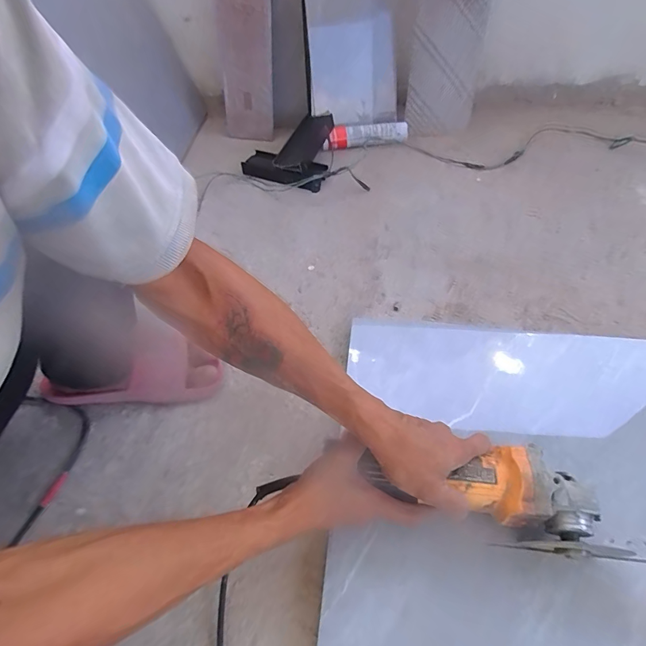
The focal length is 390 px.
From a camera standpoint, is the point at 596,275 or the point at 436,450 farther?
the point at 596,275

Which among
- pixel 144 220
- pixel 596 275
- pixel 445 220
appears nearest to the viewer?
pixel 144 220

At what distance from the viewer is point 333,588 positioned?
1.268ft

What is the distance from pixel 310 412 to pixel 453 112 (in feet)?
3.032

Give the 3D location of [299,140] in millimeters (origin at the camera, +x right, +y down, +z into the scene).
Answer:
(-63, -496, 1068)

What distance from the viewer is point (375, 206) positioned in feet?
2.805

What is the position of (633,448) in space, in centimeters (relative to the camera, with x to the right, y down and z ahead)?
(37.0, 14.9, 46.8)

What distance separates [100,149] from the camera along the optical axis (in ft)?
0.756

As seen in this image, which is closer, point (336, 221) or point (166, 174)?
point (166, 174)

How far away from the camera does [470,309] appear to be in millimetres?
653

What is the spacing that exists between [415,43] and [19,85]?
1039 millimetres

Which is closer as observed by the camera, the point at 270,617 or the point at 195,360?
the point at 270,617

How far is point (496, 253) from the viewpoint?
29.20 inches

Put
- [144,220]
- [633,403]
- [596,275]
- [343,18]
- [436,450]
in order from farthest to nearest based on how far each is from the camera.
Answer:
[343,18], [596,275], [633,403], [436,450], [144,220]

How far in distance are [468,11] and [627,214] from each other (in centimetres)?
59.2

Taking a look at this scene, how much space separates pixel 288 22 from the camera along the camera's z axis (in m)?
0.992

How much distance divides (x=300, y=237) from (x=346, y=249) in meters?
0.105

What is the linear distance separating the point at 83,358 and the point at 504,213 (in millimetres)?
809

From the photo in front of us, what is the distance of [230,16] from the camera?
0.960 metres

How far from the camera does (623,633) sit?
361 millimetres

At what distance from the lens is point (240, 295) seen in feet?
1.054

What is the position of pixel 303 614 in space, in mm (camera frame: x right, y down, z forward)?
(-20, 290, 391)

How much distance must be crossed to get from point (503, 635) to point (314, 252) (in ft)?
2.003
